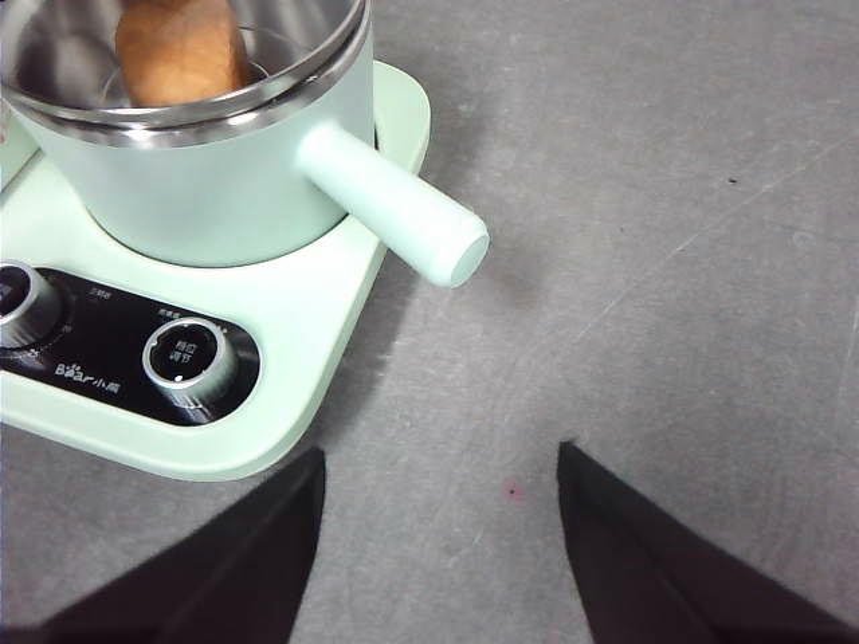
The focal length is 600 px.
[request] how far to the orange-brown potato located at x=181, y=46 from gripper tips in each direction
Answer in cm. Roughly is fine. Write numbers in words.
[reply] Left: ten centimetres, up: nine centimetres, forward: sixteen centimetres
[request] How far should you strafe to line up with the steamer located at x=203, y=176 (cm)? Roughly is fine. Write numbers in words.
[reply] Left: nine centimetres
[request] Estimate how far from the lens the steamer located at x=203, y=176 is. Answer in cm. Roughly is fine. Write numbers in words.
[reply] Twenty-four centimetres
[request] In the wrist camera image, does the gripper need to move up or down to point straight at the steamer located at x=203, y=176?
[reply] Up
